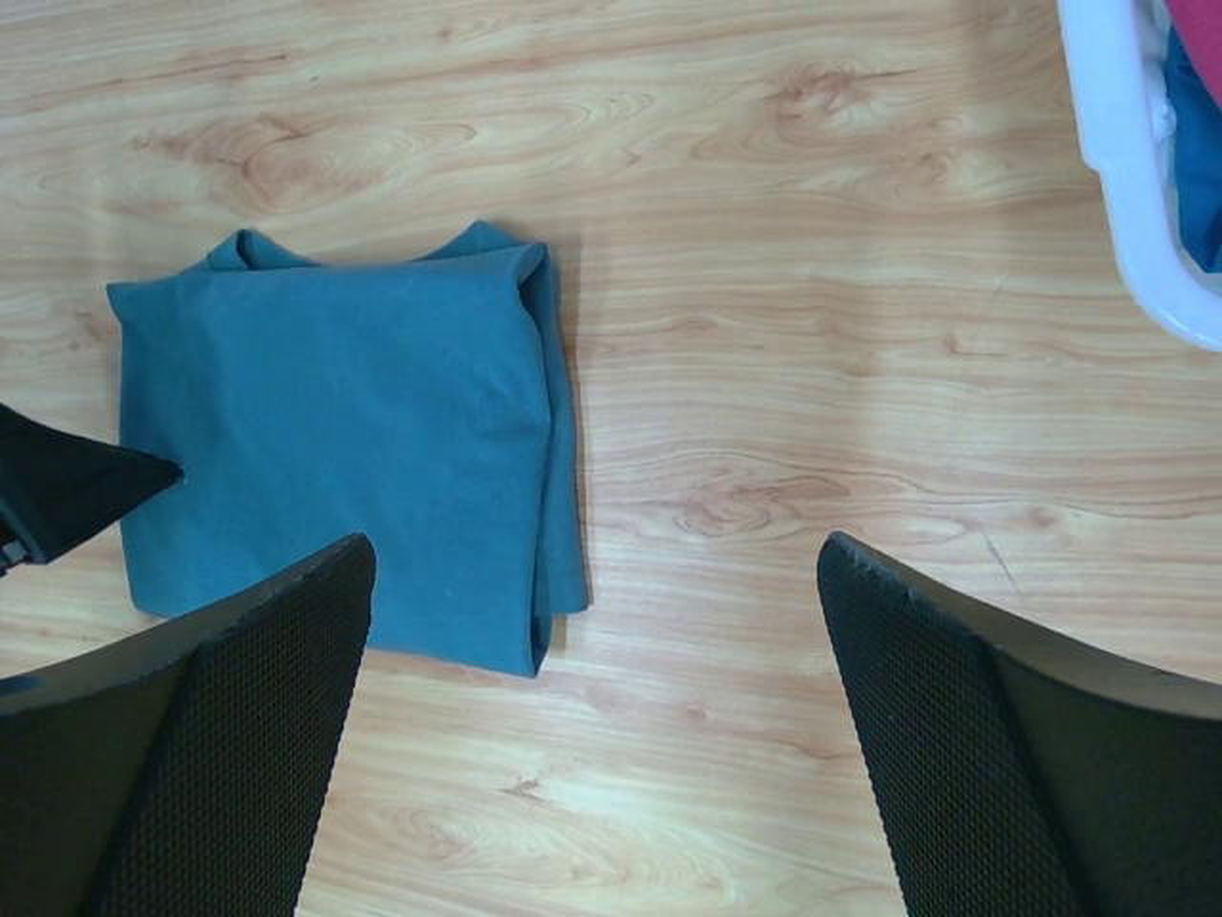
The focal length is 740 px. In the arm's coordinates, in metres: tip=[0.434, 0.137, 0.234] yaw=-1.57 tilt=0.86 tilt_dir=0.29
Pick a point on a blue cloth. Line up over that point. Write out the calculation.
Blue cloth: pixel (388, 402)
Going straight down, the gripper lands at: (745, 474)
Error right in the picture ≈ -0.175 m
Error up in the picture ≈ 0.035 m
Picture right, in the arm's axes = (cos(yaw), sin(yaw)) = (cos(-1.57), sin(-1.57)) = (0.001, -1.000)
Picture up, in the arm's axes = (-sin(yaw), cos(yaw)) = (1.000, 0.001)
Move = error right × picture right + error up × picture up = -0.175 × (0.001, -1.000) + 0.035 × (1.000, 0.001) = (0.035, 0.175) m
Target = tip + move = (0.434, 0.137) + (0.035, 0.175) = (0.469, 0.312) m
Distance to move = √(0.035² + 0.175²) = 0.178 m
Lined up already (within 0.02 m)? 0.178 ≥ 0.02, so no
